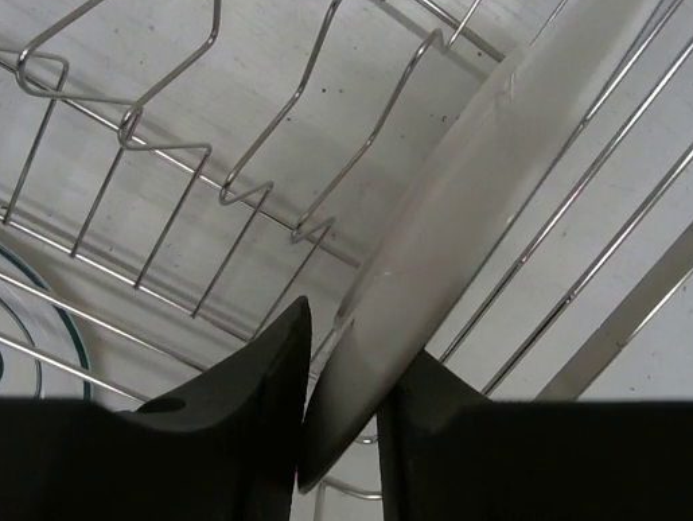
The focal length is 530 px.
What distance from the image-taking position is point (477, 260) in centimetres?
8.0

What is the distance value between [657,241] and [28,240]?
321 mm

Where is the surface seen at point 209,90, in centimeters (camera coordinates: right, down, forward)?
(-6.1, -7.6, 23.7)

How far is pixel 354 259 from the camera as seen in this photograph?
0.269 metres

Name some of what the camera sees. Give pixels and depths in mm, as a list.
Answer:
- rack [673,260]: 279 mm

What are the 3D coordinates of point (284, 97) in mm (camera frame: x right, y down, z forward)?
(-28, -74, 239)

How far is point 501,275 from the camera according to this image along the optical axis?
278mm

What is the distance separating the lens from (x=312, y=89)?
0.780ft

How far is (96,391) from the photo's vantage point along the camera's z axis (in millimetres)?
294

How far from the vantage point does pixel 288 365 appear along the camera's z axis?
0.113 metres

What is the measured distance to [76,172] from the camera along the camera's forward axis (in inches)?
9.75

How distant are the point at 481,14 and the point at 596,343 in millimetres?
191

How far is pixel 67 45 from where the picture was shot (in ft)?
0.744

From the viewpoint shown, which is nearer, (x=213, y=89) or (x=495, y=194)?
(x=495, y=194)

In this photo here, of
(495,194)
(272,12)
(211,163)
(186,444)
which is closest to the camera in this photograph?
(186,444)

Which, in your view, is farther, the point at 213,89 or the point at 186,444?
the point at 213,89

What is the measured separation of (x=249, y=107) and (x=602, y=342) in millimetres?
231

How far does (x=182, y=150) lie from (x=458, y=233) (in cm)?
19.3
